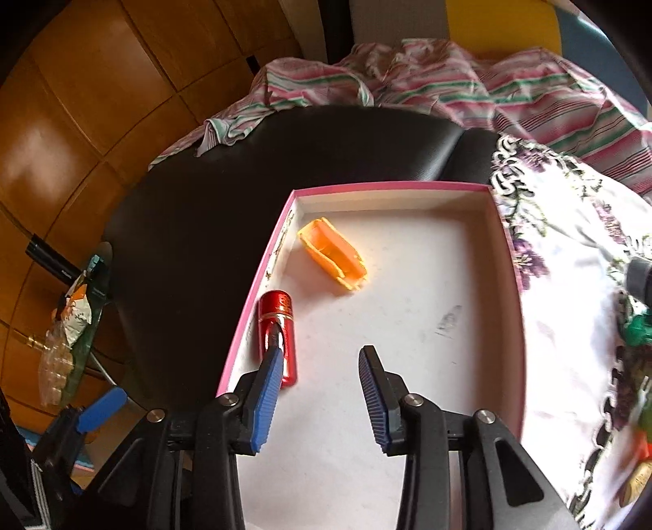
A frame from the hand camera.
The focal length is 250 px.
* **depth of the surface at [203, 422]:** 6.2 cm
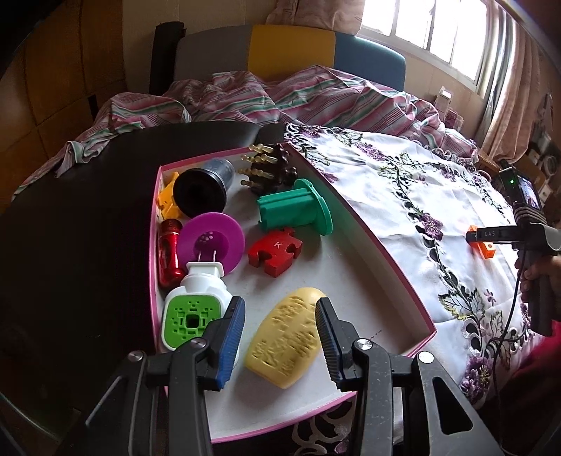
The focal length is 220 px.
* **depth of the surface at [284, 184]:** 23.7 cm
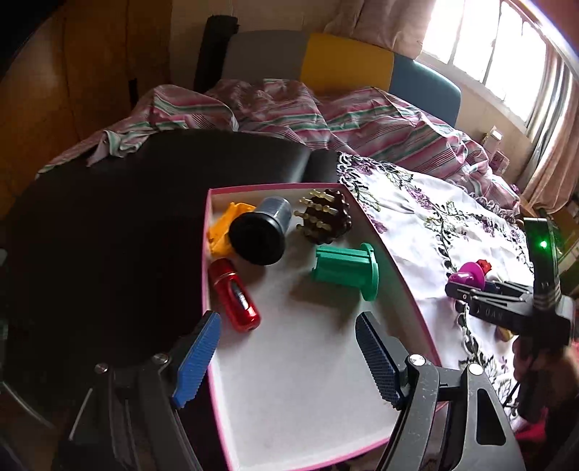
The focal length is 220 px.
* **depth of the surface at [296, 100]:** 57.6 cm
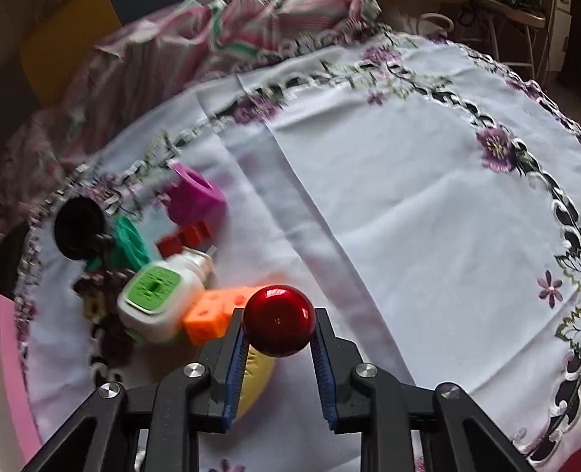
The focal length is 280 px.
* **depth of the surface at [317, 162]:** 25.1 cm
